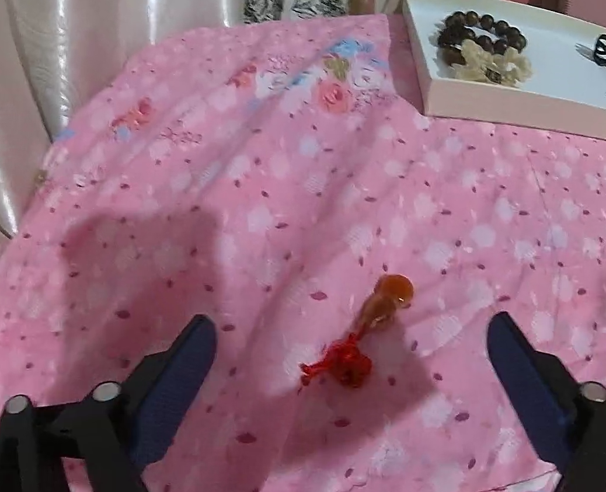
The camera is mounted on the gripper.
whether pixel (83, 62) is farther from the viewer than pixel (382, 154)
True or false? True.
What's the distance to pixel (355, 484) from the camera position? 12.4 cm.
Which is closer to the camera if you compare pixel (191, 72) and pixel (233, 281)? Pixel (233, 281).
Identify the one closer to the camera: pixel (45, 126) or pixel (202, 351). Pixel (202, 351).
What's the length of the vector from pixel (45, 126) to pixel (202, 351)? 31.3 cm.
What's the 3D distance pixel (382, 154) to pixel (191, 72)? 20.4 cm.
